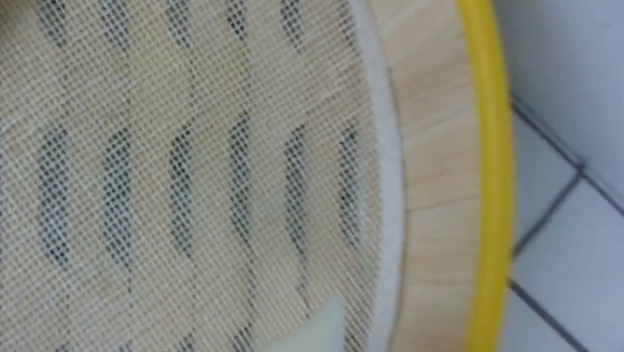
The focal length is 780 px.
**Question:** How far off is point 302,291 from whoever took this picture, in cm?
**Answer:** Looks like 18.2 cm.

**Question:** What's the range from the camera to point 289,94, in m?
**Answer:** I'd estimate 0.188 m.

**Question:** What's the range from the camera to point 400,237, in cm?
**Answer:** Roughly 18.6 cm.

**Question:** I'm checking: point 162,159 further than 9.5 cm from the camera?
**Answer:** yes

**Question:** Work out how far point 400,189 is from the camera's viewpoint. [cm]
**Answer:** That's 18.8 cm.

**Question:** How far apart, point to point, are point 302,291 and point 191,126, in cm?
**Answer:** Straight line: 4.6 cm.

